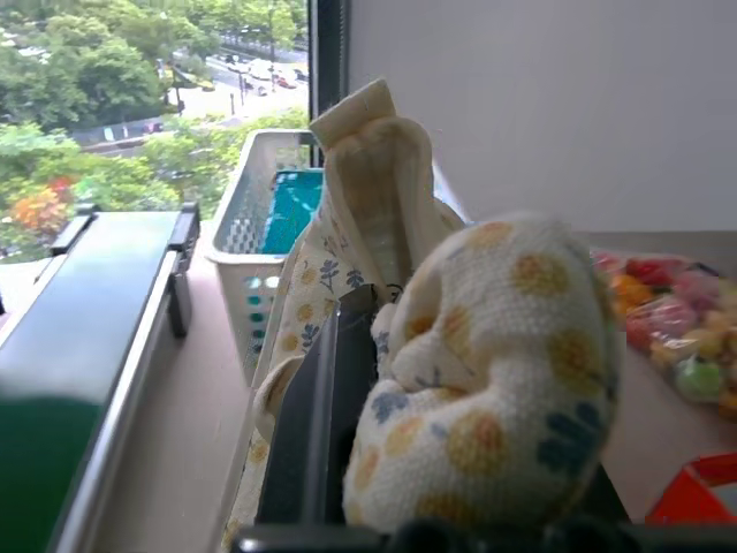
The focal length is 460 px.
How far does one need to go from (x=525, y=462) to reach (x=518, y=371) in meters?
0.010

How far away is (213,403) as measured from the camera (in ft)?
1.157

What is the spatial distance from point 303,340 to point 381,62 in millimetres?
509

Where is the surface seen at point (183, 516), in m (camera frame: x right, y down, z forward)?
(-0.112, 0.147, 0.274)

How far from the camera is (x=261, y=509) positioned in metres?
0.067

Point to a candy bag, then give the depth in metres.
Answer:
[669,335], 0.383 metres

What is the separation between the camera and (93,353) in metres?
0.304

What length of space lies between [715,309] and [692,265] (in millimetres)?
69

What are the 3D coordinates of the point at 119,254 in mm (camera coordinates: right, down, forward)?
(-222, -21, 405)

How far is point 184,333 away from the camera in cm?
42.4

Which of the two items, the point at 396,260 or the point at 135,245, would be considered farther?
the point at 135,245

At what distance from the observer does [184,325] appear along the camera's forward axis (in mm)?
425

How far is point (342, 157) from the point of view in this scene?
0.092 meters

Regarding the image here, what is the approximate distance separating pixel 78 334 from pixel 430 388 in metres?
0.334

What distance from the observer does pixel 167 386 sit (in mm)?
365

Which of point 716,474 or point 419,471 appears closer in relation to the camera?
point 419,471

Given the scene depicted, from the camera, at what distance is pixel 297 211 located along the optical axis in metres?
0.407

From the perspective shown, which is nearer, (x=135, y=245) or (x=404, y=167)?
(x=404, y=167)
